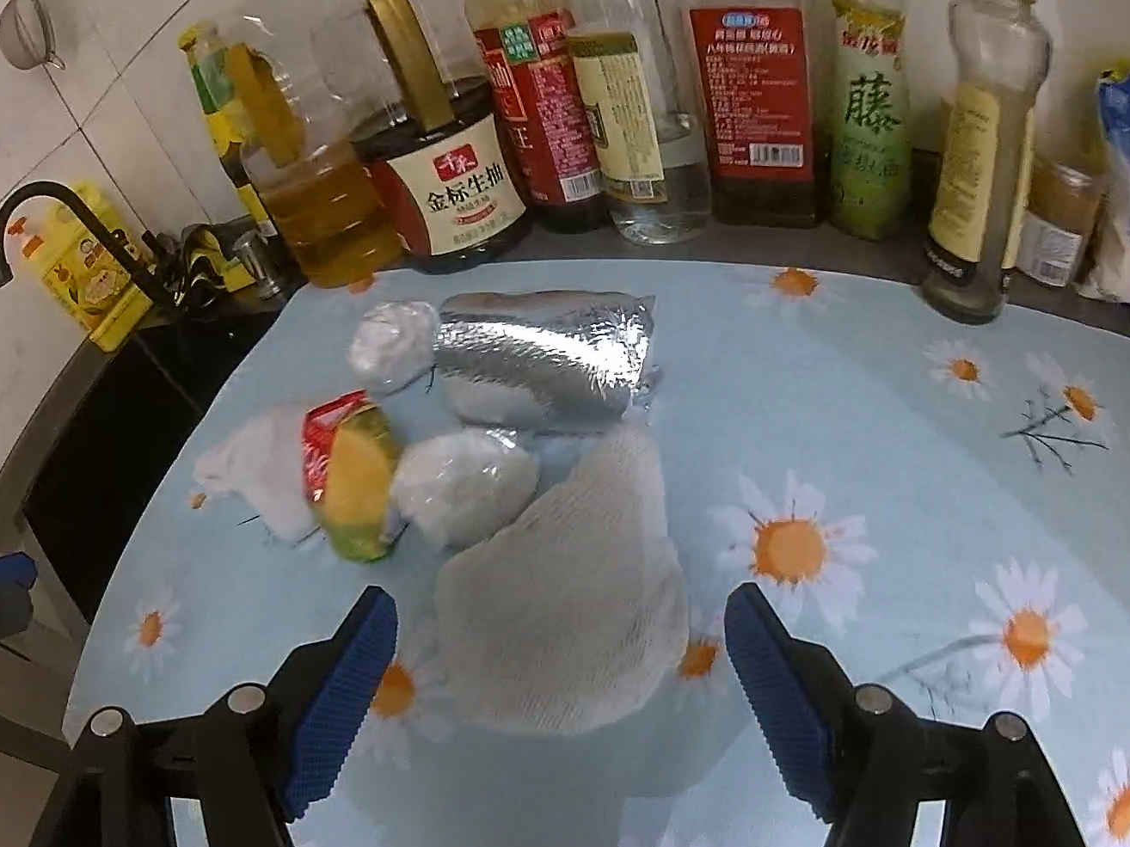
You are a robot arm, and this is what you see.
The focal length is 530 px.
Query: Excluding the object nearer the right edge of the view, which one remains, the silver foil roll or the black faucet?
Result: The black faucet.
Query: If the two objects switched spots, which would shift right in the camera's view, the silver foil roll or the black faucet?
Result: The black faucet.
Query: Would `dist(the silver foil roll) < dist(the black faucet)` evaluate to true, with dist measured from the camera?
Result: Yes.
